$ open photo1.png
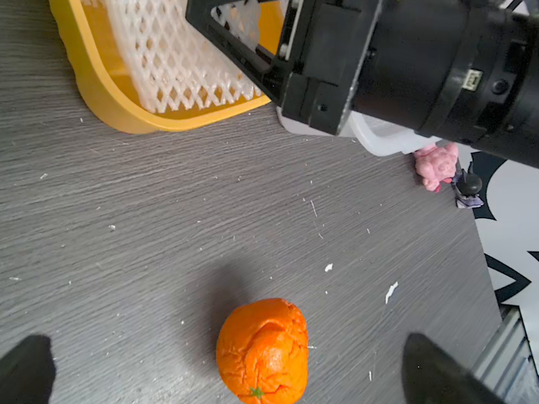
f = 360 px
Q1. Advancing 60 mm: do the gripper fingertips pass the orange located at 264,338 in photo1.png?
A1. No

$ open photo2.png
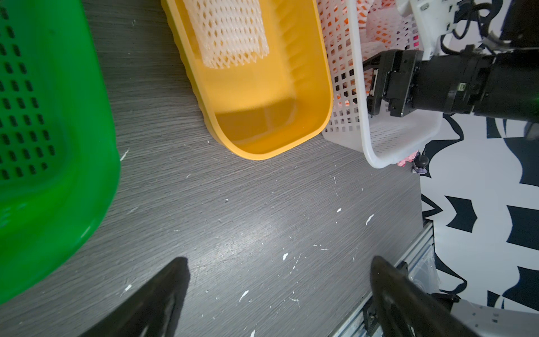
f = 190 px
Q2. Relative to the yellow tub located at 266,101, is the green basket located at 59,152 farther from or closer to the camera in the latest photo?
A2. Closer

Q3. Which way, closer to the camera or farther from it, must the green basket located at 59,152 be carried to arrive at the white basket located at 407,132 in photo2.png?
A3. Farther

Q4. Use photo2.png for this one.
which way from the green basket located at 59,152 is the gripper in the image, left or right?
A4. Right

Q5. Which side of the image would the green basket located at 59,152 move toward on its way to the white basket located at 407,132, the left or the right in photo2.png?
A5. Right

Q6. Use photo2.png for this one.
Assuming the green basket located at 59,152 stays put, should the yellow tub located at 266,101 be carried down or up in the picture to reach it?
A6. Down

